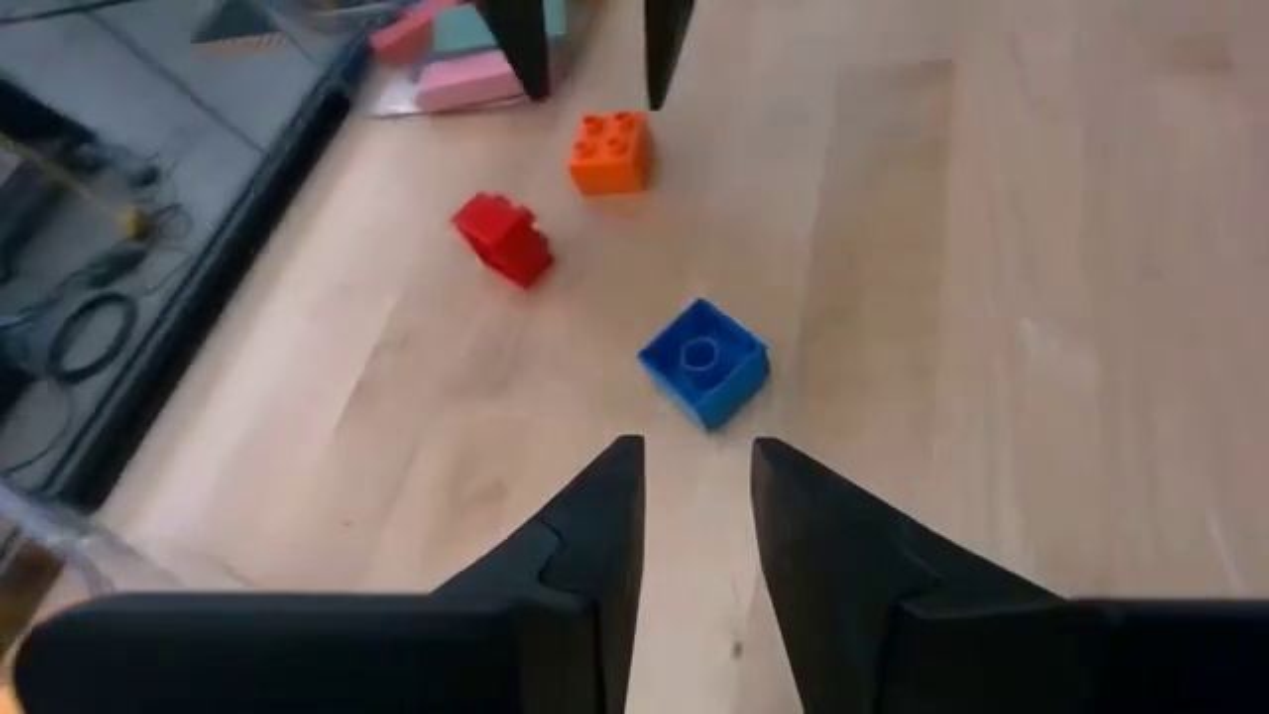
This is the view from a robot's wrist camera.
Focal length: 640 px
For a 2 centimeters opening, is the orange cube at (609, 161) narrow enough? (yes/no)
No

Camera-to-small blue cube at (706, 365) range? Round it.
Roughly 21 centimeters from the viewpoint.

